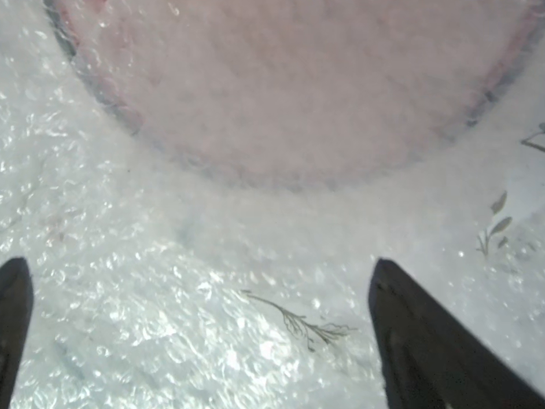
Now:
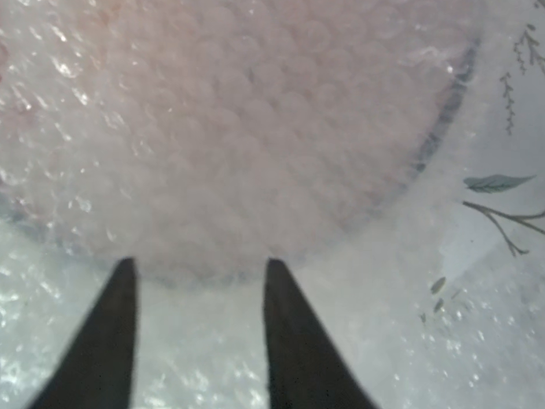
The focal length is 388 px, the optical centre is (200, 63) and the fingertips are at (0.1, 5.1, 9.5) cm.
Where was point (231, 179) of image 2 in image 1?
[303, 88]
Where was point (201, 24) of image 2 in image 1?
out of view
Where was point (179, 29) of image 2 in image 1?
out of view
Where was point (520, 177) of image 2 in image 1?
out of view
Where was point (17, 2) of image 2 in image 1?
out of view
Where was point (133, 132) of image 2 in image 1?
[218, 41]
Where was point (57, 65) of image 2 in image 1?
out of view
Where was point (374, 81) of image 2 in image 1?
[445, 8]
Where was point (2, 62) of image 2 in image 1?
out of view
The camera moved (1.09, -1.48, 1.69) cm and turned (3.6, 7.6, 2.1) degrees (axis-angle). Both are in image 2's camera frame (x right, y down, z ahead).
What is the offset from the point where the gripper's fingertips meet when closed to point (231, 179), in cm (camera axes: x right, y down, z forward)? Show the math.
Same point in image 1: (303, 88)
Lens distortion: small, but non-square pixels can throw off triangulation
Depth by eye ≈ 14.0 cm
Right of the camera ≈ 1.1 cm
Down from the camera ≈ 3.9 cm
Offset = (right, down, depth) − fingertips = (1.1, 3.9, 14.0) − (0.1, 5.1, 9.5) = (1.0, -1.2, 4.5) cm
Between the fingers? no
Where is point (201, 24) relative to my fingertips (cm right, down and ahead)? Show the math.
Same point in image 1: out of view, so can't triangulate
Depth by eye ≈ 13.5 cm
Right of the camera = (x − centre x) × depth ÷ focal length = (201 − 200) × 13.5 ÷ 388 = 0.0 cm
Down from the camera = (y − centre y) × depth ÷ focal length = (24 − 63) × 13.5 ÷ 388 = -1.4 cm
Offset = (right, down, depth) − fingertips = (0.0, -1.4, 13.5) − (0.1, 5.1, 9.5) = (-0.1, -6.5, 4.0) cm
Between the fingers? no
